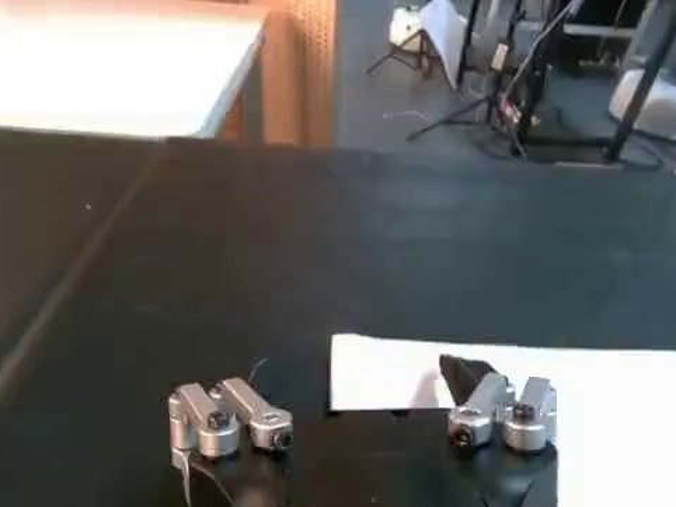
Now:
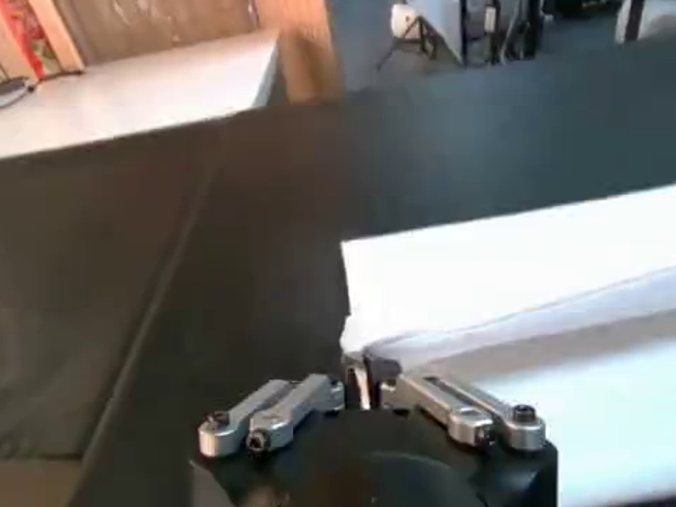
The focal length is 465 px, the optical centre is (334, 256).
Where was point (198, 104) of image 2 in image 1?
[119, 98]
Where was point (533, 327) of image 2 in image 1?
out of view
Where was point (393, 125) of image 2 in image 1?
[422, 247]
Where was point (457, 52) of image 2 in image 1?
[453, 78]
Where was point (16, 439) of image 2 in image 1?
out of view
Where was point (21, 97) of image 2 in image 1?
out of view
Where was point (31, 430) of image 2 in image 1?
out of view
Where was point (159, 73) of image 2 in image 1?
[88, 27]
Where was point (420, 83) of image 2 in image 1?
[463, 165]
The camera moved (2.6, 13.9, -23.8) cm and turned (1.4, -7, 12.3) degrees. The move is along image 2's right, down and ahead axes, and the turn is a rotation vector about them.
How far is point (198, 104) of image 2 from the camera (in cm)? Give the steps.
Match in image 1: (119, 98)
Lens distortion: small
With the camera's turn undone = (119, 98) rotated by (-1.4, 7, -12.3) degrees = (160, 159)
Shift in y = 159 - 104 = 55 px
Pixels from centre = 159 - 256 = -97 px
Depth = (focal length × move down - pixels from centre × move ahead) / shift = (465 × 13.9 - (-97) × (-23.8)) / 55 = (6463.5 - 2308.6) / 55 = 4154.9 / 55 = 75.5 cm
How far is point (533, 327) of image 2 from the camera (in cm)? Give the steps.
Match in image 1: out of view, so can't triangulate
Depth ≈ 25.4 cm
